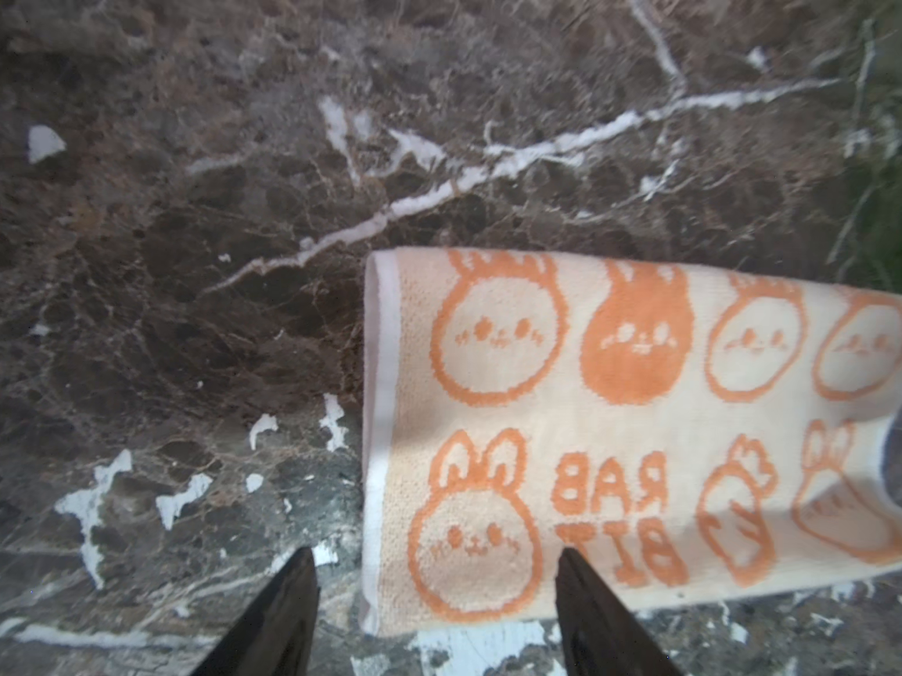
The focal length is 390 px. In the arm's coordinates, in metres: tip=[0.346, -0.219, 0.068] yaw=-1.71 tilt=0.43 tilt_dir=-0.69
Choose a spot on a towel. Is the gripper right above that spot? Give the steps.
Towel: pixel (614, 422)
Where the gripper would land: (401, 496)
Gap right in the picture ~ 0.084 m
Gap up in the picture ~ 0.018 m
Picture right, in the arm's axes = (cos(yaw), sin(yaw)) = (cos(-1.71), sin(-1.71)) = (-0.139, -0.990)
Picture up, in the arm's axes = (-sin(yaw), cos(yaw)) = (0.990, -0.139)
Move = gap right * picture right + gap up * picture up = 0.084 * (-0.139, -0.990) + 0.018 * (0.990, -0.139) = (0.006, -0.086) m
Goal = tip + move = (0.346, -0.219) + (0.006, -0.086) = (0.352, -0.305) m
Distance to move = sqrt(0.006**2 + (-0.086)**2) = 0.086 m
Lined up (within 0.02 m)? 0.086 >= 0.02, so no
